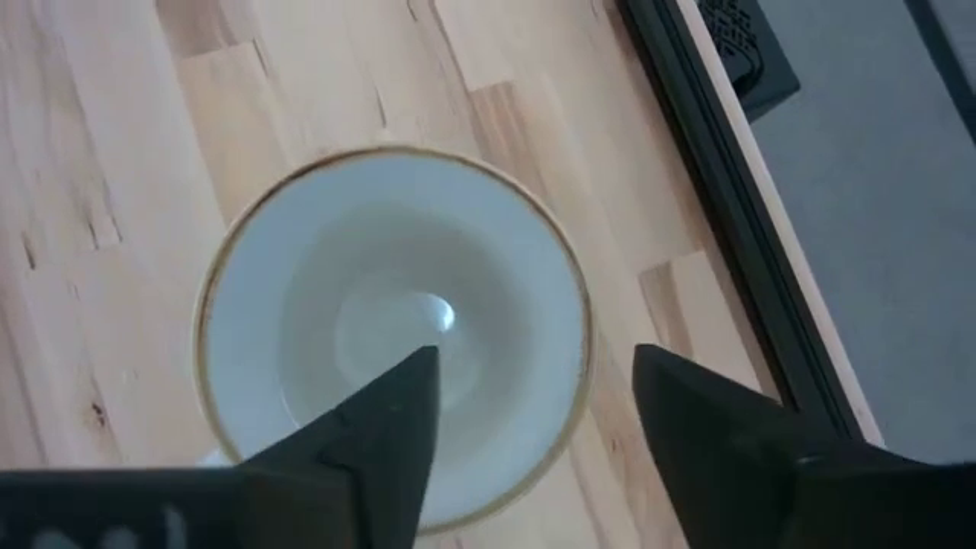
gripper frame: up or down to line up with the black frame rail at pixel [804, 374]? Down.
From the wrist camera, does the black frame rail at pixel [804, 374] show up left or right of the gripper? Right.
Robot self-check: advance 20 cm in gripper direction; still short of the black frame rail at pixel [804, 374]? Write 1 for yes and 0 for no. 0
